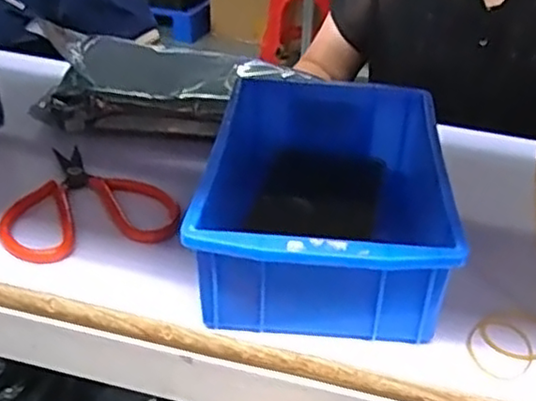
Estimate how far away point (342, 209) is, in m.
0.361
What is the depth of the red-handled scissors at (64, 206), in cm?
43.2
